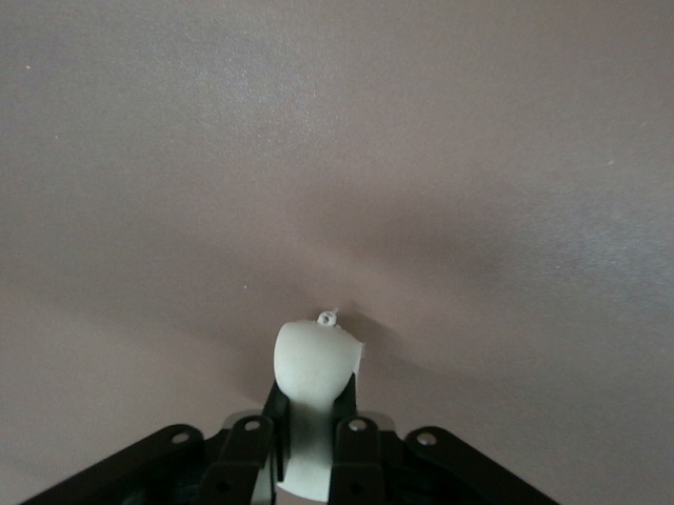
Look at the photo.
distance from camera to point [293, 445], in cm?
about 14.1 cm
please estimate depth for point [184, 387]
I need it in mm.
about 204 mm
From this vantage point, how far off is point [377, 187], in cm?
about 17.0 cm
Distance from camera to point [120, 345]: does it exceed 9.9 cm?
yes
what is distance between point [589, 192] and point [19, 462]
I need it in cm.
about 31.9 cm
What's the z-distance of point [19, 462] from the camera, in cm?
about 22.7 cm
